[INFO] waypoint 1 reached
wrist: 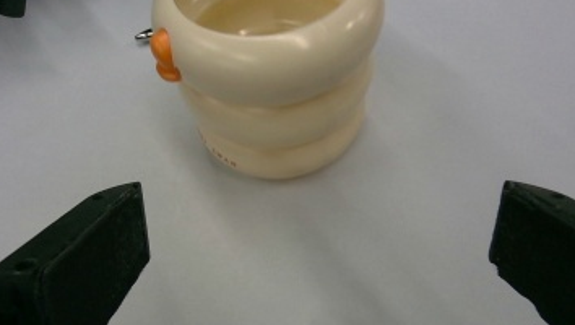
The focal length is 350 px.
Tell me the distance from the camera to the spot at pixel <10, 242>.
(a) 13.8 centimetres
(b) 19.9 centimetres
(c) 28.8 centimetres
b
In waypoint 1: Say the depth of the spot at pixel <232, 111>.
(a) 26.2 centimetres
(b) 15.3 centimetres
b
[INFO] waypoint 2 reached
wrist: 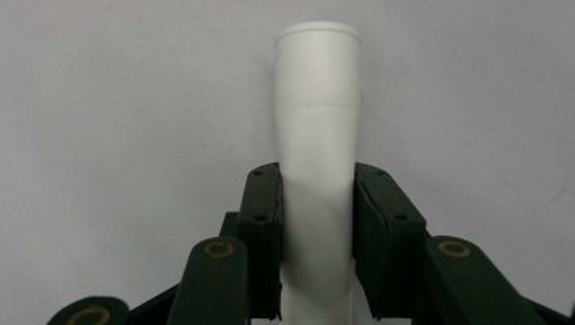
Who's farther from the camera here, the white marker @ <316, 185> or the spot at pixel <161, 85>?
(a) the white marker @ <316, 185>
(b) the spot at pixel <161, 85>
b
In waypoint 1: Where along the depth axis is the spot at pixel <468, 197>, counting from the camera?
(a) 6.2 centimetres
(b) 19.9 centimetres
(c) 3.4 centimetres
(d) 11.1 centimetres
b
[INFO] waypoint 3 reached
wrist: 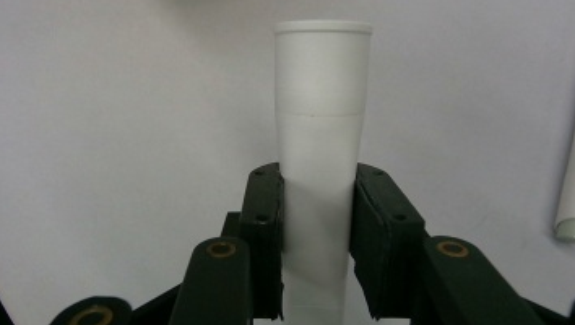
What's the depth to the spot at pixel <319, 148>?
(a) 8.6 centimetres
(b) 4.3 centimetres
a
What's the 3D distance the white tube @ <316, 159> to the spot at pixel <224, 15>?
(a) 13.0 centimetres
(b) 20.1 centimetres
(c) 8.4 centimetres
a
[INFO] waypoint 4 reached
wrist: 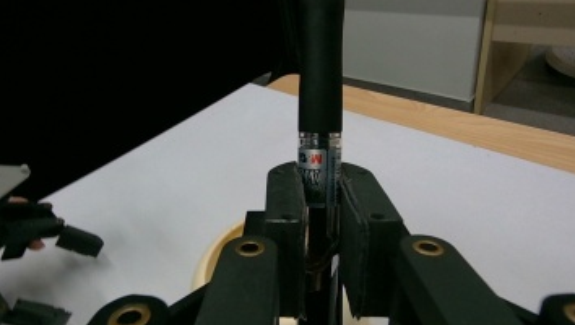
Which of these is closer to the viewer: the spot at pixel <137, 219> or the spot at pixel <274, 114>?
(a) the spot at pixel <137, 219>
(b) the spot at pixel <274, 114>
a
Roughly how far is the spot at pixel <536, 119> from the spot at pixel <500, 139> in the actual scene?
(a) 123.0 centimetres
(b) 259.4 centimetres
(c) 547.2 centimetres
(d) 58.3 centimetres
a
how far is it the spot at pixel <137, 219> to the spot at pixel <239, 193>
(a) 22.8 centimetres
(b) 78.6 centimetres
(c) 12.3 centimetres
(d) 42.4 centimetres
c
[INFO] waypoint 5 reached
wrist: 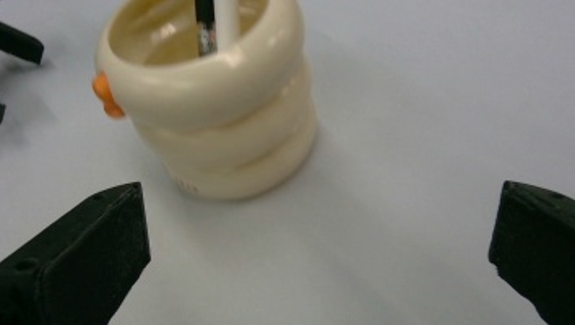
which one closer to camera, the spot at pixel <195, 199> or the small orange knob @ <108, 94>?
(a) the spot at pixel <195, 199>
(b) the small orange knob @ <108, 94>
b
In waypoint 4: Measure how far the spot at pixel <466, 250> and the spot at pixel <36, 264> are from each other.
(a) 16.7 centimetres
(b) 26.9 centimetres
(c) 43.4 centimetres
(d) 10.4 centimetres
c
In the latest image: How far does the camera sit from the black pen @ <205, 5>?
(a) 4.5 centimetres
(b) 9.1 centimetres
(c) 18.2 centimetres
c
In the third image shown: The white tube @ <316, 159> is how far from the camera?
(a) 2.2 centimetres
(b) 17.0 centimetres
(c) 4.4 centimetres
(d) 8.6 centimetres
d
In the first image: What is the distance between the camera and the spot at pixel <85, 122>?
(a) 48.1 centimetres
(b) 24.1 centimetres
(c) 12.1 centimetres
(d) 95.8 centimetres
b
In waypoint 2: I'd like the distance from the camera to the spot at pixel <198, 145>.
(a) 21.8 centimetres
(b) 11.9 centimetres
b
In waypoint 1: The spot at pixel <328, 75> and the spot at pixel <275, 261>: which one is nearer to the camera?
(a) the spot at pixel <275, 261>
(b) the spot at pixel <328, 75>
b
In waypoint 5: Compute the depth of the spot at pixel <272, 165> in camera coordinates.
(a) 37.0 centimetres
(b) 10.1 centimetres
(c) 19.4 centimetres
c
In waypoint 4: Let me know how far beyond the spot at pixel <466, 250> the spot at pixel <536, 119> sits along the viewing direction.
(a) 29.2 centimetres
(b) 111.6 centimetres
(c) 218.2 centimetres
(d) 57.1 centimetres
b
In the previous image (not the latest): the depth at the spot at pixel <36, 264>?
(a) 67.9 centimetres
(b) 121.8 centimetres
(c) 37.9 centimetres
c
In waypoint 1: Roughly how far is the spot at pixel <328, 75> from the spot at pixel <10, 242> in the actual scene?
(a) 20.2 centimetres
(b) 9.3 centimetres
a
